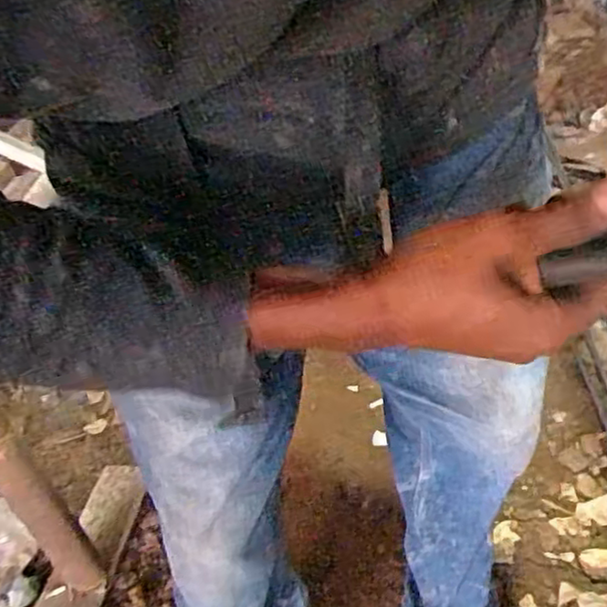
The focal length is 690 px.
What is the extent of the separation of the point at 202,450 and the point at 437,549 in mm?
427

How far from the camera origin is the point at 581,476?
1.180m

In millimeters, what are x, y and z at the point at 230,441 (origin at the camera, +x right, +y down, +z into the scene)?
(-52, 102, 508)

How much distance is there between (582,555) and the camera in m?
1.024

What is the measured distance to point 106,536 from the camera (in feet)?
3.630

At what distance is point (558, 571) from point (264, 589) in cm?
62.7

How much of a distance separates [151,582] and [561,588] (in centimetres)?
63.4

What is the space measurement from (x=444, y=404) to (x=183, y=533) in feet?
0.940

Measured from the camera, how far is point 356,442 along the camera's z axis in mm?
1339

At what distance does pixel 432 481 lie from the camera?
79.7 centimetres

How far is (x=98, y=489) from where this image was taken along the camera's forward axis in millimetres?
1186

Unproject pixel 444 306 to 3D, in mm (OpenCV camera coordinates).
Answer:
(69, 2, 330)

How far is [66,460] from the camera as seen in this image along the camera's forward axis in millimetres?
1225

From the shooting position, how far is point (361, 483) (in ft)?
4.305

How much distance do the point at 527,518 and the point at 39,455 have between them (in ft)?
2.713

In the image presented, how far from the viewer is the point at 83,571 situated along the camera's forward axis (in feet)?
3.396

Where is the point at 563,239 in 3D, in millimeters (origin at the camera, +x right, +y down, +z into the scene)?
(130, -32, 337)
